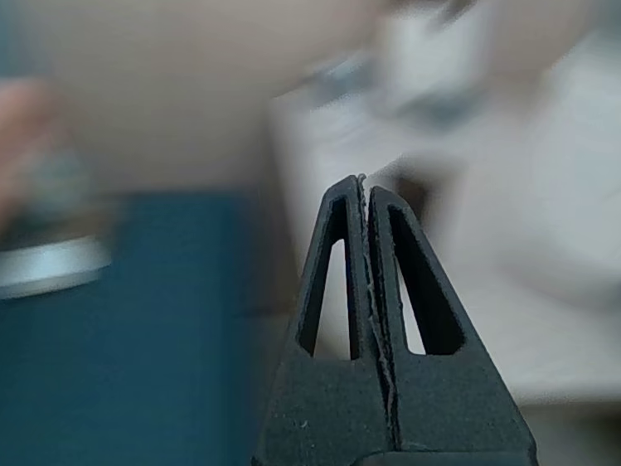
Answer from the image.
So how far away from us is the spot at pixel (46, 192) in this picture?

1154 mm.

Tell me the distance from the camera to the spot at pixel (13, 346).

925 mm.

Does the spot at pixel (552, 405) fall at a range of less than 700 mm from the camera?

Yes.

Depth of the spot at pixel (104, 456) from the viewer?

721 mm.

What depth would a depth sensor at the camera report for the spot at pixel (205, 68)?

1446 mm.

